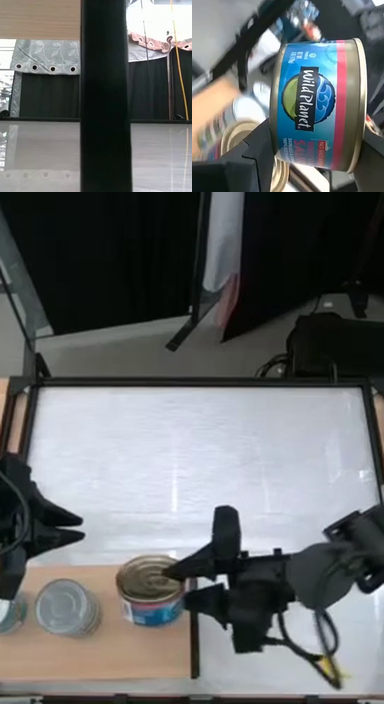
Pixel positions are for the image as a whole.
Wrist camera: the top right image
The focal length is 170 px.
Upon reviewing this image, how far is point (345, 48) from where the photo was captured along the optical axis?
86 mm

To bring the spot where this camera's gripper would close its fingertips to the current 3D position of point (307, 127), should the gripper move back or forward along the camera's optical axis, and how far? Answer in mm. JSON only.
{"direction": "back", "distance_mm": 26}

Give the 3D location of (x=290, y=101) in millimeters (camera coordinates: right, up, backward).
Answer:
(1, -3, -83)

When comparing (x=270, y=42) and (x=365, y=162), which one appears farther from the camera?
(x=270, y=42)

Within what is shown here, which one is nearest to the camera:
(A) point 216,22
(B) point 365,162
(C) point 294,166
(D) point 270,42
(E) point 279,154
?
(B) point 365,162

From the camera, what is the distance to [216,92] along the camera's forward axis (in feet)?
1.558

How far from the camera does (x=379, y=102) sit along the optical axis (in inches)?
9.09

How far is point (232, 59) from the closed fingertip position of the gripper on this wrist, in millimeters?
472

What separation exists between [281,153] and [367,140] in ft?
0.149

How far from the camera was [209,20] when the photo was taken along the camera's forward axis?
8.224 feet

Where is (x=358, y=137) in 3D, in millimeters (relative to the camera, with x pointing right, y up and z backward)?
(31, -19, -76)

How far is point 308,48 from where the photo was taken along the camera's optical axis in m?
0.091

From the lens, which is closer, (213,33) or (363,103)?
(363,103)

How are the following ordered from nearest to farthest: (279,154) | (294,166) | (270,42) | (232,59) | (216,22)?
(279,154)
(232,59)
(294,166)
(270,42)
(216,22)

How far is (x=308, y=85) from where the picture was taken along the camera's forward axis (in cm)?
8.1

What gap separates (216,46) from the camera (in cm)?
227.7

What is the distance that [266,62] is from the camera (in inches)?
110.20

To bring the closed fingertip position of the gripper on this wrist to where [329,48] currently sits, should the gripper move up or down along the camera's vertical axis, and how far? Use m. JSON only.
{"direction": "up", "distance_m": 0.044}

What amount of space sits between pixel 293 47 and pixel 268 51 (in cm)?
223.2

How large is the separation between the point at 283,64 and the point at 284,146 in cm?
4.3

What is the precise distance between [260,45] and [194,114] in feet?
6.271

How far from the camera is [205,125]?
1.287 feet

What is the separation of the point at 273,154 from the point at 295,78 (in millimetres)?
41

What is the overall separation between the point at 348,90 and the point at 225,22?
315.3 centimetres

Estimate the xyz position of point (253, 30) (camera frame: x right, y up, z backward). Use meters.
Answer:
(-0.094, 0.179, -0.472)

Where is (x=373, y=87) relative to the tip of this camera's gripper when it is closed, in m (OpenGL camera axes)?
(0.092, 0.029, -0.101)
